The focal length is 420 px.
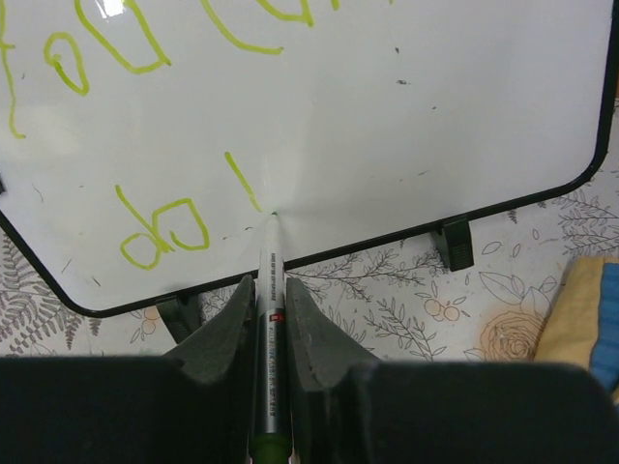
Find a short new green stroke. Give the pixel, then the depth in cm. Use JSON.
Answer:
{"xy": [243, 182], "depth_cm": 20.5}

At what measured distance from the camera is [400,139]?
0.203 metres

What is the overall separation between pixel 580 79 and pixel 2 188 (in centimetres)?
27.8

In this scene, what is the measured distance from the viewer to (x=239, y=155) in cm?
19.7

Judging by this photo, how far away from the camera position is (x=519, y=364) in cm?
3.6

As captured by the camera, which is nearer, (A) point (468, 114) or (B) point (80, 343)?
(A) point (468, 114)

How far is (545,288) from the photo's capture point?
0.238 meters

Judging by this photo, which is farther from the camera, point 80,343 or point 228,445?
point 80,343

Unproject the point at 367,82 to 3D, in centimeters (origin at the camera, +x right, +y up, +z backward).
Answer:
(2.5, 6.6, -18.6)

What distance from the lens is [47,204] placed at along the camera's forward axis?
200mm

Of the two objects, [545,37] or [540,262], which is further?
[540,262]

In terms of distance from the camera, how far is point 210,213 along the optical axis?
212 millimetres

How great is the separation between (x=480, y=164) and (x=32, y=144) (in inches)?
8.49

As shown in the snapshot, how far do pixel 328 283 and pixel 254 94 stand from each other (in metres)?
0.120

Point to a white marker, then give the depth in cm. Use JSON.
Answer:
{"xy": [270, 290], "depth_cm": 13.6}

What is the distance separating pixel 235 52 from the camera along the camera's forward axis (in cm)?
17.3

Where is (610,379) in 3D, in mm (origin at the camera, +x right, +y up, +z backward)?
(137, -68, -201)

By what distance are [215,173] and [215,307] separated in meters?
0.093

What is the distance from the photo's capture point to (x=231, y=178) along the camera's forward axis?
203 mm
